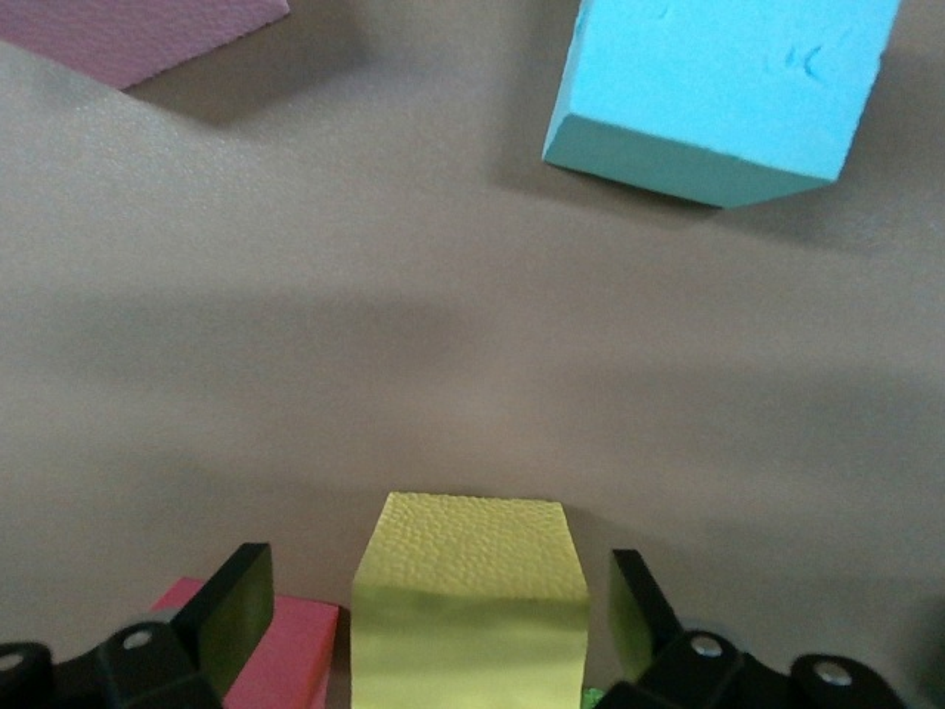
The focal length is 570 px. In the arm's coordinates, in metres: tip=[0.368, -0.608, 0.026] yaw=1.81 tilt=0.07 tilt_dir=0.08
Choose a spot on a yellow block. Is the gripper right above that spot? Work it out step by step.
Yellow block: pixel (468, 601)
Where the gripper would land: (441, 577)
Offset right in the picture ≈ 0.009 m
Offset up in the picture ≈ 0.009 m (measured parallel to the ground, though from here the point appears below the landing spot)
Picture right, in the arm's axes = (cos(yaw), sin(yaw)) = (cos(1.81), sin(1.81)) = (-0.237, 0.972)
Picture up, in the arm's axes = (-sin(yaw), cos(yaw)) = (-0.972, -0.237)
Move = offset right * picture right + offset up * picture up = 0.009 * (-0.237, 0.972) + 0.009 * (-0.972, -0.237) = (-0.011, 0.007) m
Target = tip + move = (0.368, -0.608) + (-0.011, 0.007) = (0.357, -0.601) m
Length of the move = sqrt((-0.011)^2 + 0.007^2) = 0.013 m
Lined up (within 0.02 m)? 0.013 < 0.02, so yes
